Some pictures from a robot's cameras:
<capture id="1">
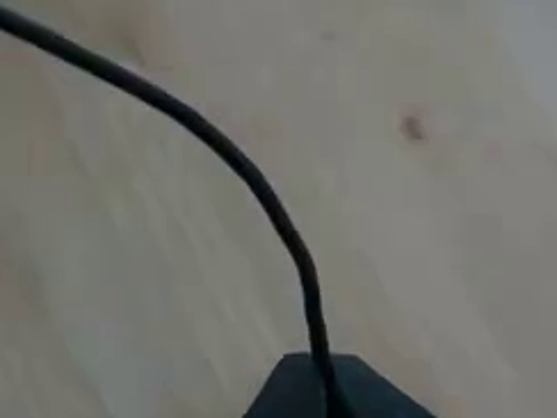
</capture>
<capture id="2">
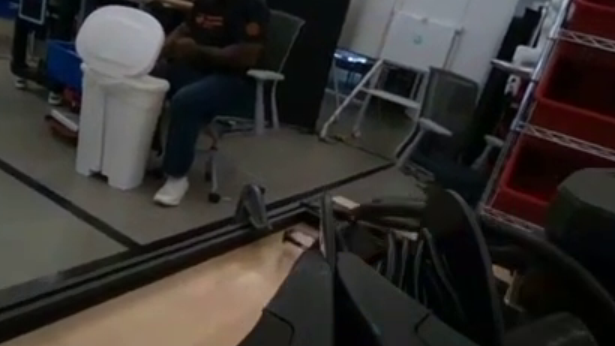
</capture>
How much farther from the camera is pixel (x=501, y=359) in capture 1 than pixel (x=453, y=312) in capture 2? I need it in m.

0.024 m

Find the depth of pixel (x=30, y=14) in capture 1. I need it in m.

0.170 m

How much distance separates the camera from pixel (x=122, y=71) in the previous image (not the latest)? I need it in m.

0.166 m

